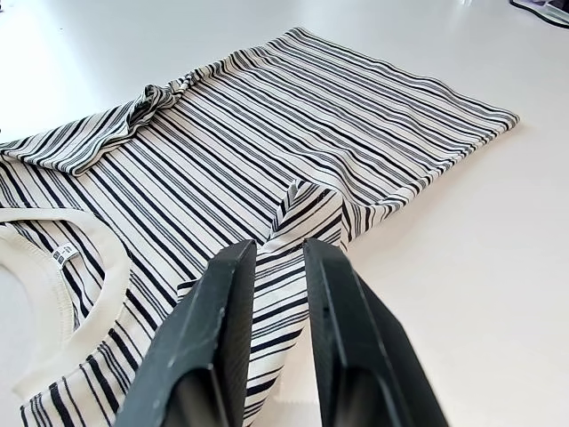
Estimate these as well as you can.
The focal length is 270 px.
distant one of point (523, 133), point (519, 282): point (523, 133)
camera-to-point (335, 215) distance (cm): 18.9
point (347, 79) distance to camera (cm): 33.1
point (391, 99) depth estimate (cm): 30.6
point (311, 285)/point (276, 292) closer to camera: point (311, 285)
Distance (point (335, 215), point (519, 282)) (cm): 13.2
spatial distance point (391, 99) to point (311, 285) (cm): 30.0
